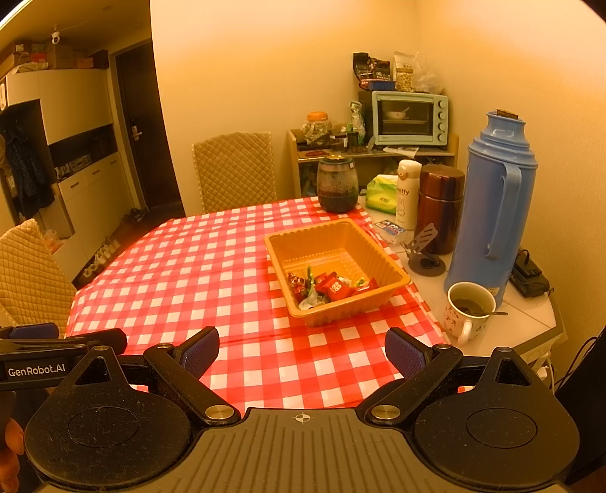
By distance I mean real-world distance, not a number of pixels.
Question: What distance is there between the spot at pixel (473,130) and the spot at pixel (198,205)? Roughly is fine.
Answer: Approximately 1.67 m.

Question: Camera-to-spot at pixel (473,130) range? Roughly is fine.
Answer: Its depth is about 1.11 m.

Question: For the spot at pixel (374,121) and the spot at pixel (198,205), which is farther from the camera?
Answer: It's the spot at pixel (198,205).

